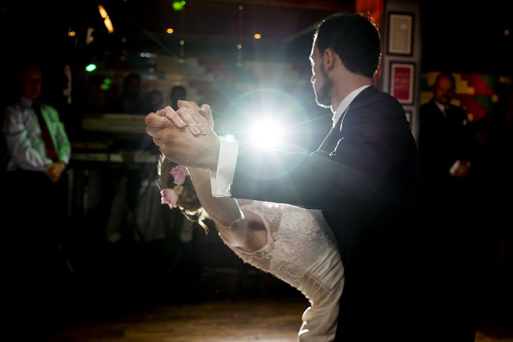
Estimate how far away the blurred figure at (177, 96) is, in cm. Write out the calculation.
Endpoints: (175, 85), (175, 110)
Actual size ≈ 31.8 cm
Apparent size = 110 − 85 = 25 px
Focal length ≈ 440 px
Depth = focal length × actual size ÷ apparent size = 440 × 31.8 ÷ 25 = 559.7 cm
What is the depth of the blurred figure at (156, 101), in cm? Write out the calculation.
Endpoints: (155, 89), (155, 112)
Actual size ≈ 28.7 cm
Apparent size = 112 − 89 = 23 px
Depth = focal length × actual size ÷ apparent size = 440 × 28.7 ÷ 23 = 549.0 cm
